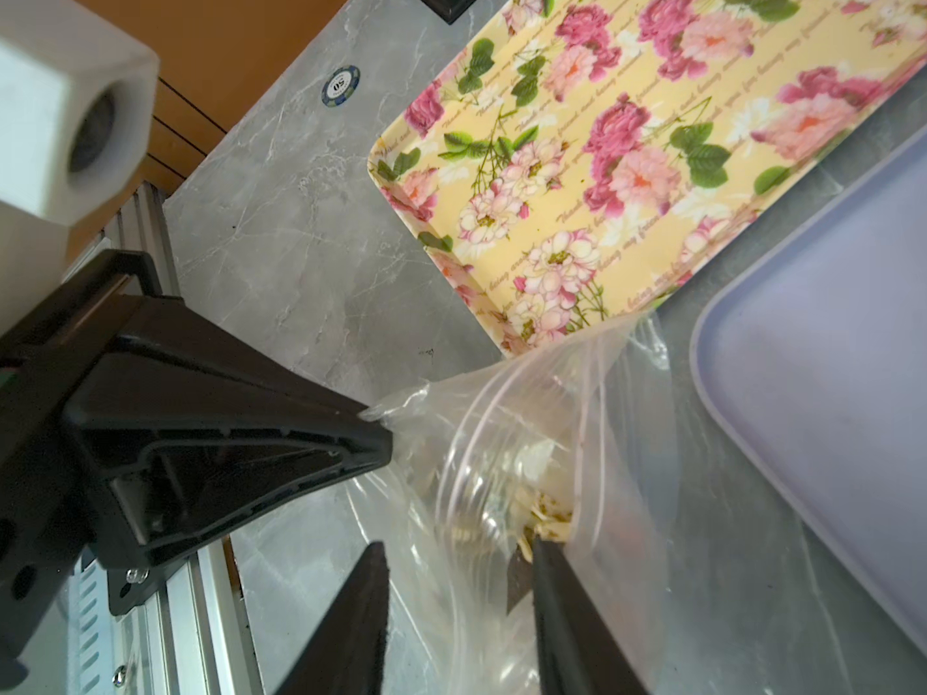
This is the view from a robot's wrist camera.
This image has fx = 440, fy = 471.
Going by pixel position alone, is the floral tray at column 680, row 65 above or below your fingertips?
above

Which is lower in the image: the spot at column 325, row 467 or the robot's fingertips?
the robot's fingertips

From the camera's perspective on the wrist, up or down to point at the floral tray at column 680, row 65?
up

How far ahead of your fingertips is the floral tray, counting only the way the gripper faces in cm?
19.7

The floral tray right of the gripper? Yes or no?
yes

